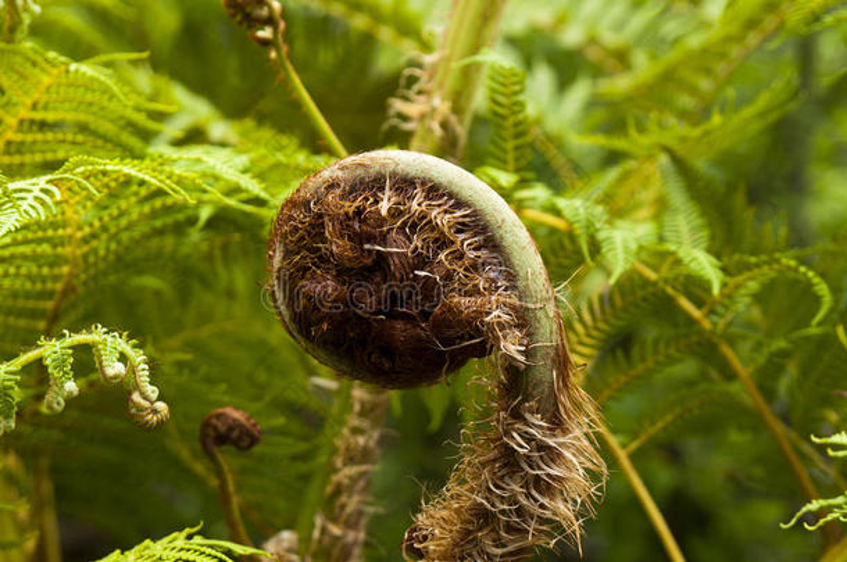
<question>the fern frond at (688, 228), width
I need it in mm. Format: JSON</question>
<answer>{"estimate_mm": 25}</answer>
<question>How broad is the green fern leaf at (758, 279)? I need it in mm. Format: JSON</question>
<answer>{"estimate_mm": 17}</answer>
